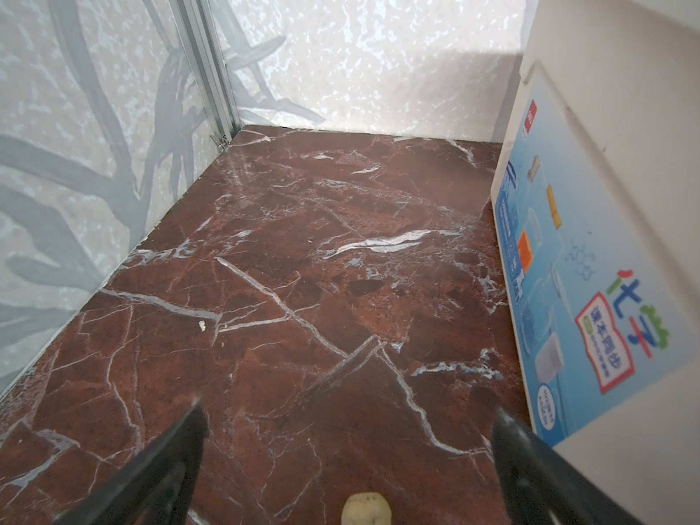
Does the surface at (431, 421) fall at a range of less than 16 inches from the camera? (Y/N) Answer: Y
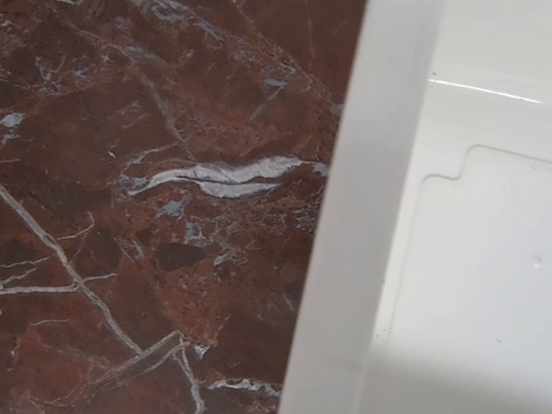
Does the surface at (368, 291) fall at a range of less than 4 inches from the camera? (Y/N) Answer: Y
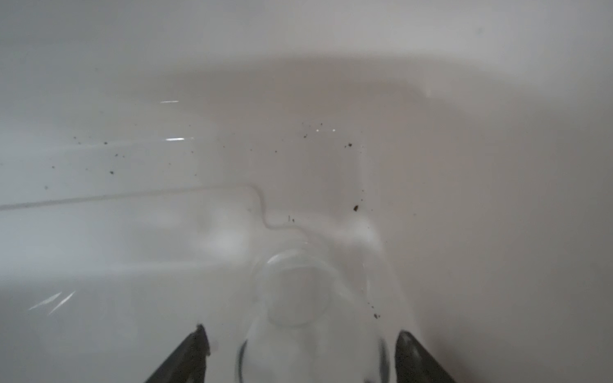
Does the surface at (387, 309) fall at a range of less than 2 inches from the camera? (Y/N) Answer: N
